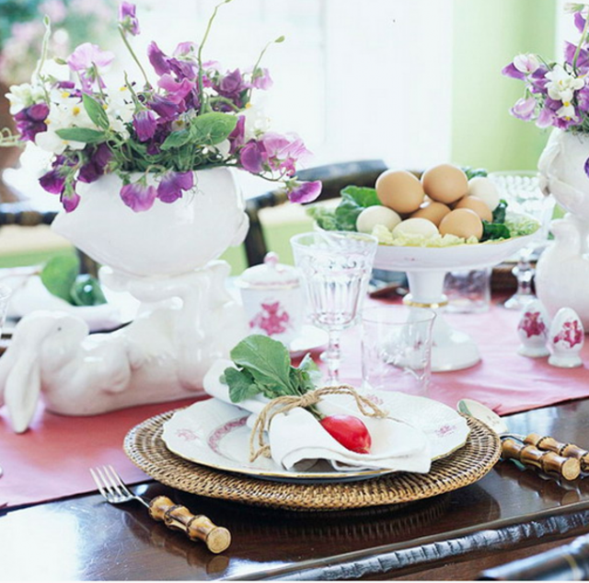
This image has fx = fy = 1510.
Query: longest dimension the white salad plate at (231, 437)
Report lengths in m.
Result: about 0.3 metres
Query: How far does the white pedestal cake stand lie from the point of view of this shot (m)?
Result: about 1.8 metres
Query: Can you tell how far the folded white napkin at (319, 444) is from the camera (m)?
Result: about 1.3 metres
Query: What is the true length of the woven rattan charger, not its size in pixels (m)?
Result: about 0.3 metres
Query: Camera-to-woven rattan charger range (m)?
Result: about 1.3 metres
